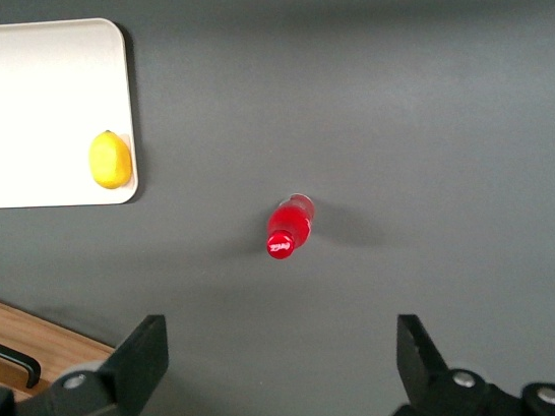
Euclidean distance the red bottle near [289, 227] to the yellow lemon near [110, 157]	30 centimeters
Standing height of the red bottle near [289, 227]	19 centimeters
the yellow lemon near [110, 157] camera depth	55 centimeters
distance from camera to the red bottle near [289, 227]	42 centimeters
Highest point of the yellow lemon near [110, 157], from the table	4 centimeters
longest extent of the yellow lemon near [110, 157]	8 centimeters
